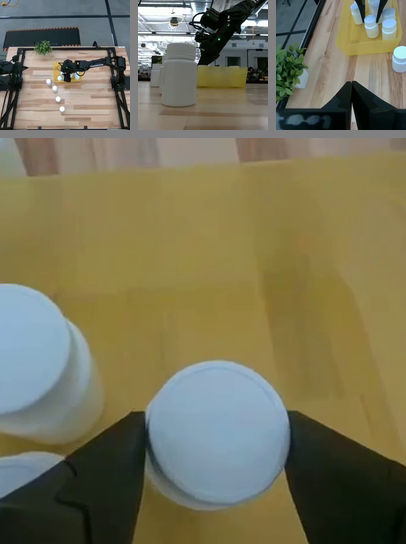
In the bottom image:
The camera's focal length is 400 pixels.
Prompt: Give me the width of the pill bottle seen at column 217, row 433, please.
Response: I'd estimate 0.035m.

